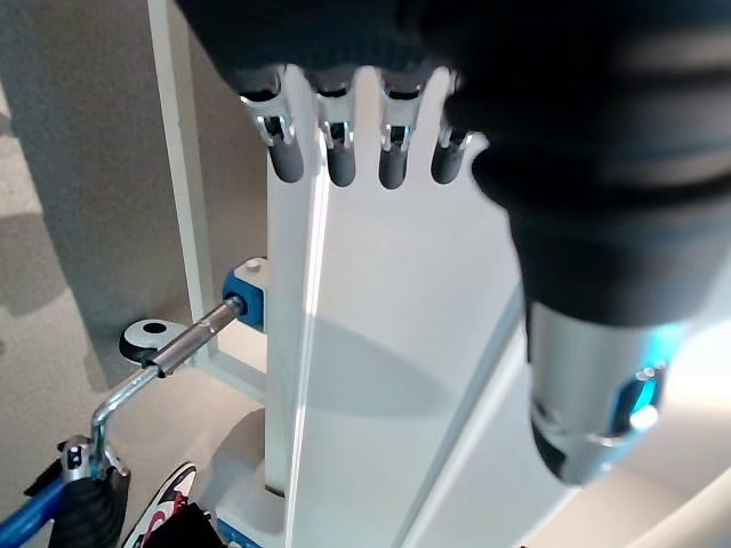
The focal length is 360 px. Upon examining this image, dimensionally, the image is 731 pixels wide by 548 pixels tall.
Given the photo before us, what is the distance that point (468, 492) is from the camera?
0.233 m

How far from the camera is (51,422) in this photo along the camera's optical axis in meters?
0.563

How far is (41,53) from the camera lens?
39.9 cm

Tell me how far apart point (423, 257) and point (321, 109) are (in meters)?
0.082

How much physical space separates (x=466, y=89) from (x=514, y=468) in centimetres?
21.6

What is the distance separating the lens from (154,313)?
0.655 meters

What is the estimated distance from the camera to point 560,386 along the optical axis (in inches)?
2.75

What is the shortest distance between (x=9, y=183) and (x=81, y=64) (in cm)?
16.8

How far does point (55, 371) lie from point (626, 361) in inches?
28.37

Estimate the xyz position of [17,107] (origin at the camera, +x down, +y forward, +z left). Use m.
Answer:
(-0.209, 0.398, 0.406)

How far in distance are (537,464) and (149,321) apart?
652 mm

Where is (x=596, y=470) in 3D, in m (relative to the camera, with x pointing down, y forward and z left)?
(0.039, 0.078, -0.048)

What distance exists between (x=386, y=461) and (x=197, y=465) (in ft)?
2.866

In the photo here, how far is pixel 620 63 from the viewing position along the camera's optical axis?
0.042 meters

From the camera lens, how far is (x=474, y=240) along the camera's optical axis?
168mm

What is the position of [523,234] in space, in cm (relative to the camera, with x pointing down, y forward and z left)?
(-1.0, 6.0, -2.5)

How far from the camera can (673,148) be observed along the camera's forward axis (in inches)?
1.74

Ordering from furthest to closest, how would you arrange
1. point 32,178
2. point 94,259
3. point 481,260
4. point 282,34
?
point 94,259 → point 32,178 → point 481,260 → point 282,34

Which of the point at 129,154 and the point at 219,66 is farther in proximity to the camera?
the point at 129,154

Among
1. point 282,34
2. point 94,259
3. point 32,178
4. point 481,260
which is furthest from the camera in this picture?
point 94,259

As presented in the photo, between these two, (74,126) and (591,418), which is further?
(74,126)

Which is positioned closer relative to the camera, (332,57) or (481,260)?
(332,57)

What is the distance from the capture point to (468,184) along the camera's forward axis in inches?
6.31
